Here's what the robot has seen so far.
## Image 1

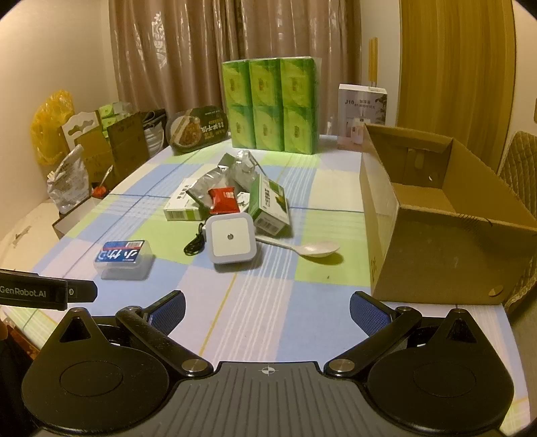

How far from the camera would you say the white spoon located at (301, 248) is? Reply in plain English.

Around 0.353m.

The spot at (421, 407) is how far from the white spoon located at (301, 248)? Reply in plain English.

I'd say 0.317m.

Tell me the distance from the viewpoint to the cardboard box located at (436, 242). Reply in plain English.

About 0.206m.

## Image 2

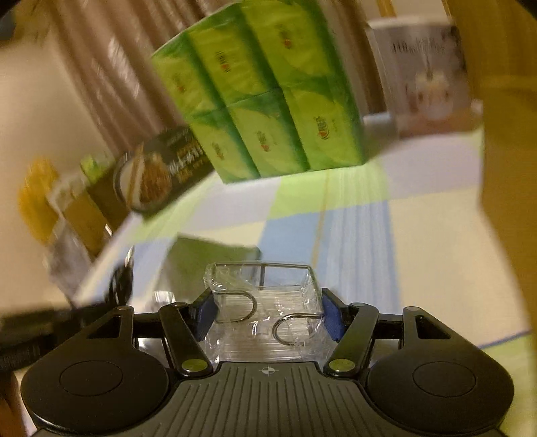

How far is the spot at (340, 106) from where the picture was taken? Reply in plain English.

Looks like 0.269m.

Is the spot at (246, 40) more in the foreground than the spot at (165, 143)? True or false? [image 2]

True

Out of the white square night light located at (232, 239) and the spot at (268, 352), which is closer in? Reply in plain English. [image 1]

The spot at (268, 352) is the nearer one.

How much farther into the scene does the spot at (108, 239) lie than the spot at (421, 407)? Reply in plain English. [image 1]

The spot at (108, 239) is 0.362m farther back.

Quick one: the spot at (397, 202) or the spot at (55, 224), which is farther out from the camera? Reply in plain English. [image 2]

The spot at (55, 224), it's more distant.

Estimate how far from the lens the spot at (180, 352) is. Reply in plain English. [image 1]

I'd estimate 0.062m.

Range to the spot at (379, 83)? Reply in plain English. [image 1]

Maybe 0.853m.

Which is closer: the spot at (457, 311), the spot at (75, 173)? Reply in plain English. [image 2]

The spot at (457, 311) sits closer.

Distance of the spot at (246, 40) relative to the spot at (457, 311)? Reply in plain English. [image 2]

Straight line: 0.346m.

